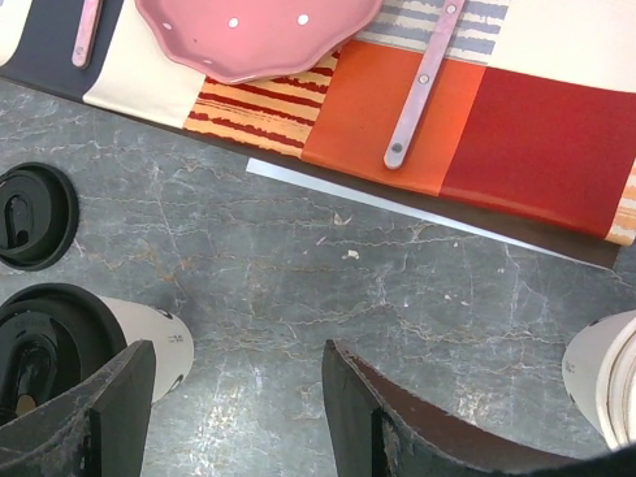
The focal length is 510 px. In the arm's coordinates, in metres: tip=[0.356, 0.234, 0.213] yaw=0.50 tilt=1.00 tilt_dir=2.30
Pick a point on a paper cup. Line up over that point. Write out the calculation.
Paper cup: at (141, 322)
Spot straight below the gripper: (340, 340)
Error right in the picture ≈ -0.100 m
Error up in the picture ≈ 0.011 m
Picture right, in the arm's axes = (cos(yaw), sin(yaw)) = (cos(0.50), sin(0.50)) = (0.878, 0.479)
Picture up, in the arm's axes = (-sin(yaw), cos(yaw)) = (-0.479, 0.878)
Move = error right × picture right + error up × picture up = -0.100 × (0.878, 0.479) + 0.011 × (-0.479, 0.878) = (-0.093, -0.038) m
Target = tip + move = (0.356, 0.234) + (-0.093, -0.038) = (0.263, 0.196) m
Length of the move = √((-0.093)² + (-0.038)²) = 0.100 m
Lined up already (within 0.02 m)? 0.100 ≥ 0.02, so no
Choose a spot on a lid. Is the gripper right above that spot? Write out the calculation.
Lid: at (31, 208)
Spot straight below the gripper: (340, 340)
Error right in the picture ≈ -0.235 m
Error up in the picture ≈ 0.103 m
Picture right, in the arm's axes = (cos(yaw), sin(yaw)) = (cos(0.50), sin(0.50)) = (0.878, 0.479)
Picture up, in the arm's axes = (-sin(yaw), cos(yaw)) = (-0.479, 0.878)
Move = error right × picture right + error up × picture up = -0.235 × (0.878, 0.479) + 0.103 × (-0.479, 0.878) = (-0.256, -0.022) m
Target = tip + move = (0.356, 0.234) + (-0.256, -0.022) = (0.100, 0.212) m
Length of the move = √((-0.256)² + (-0.022)²) = 0.257 m
Lined up (within 0.02 m)? 0.257 ≥ 0.02, so no
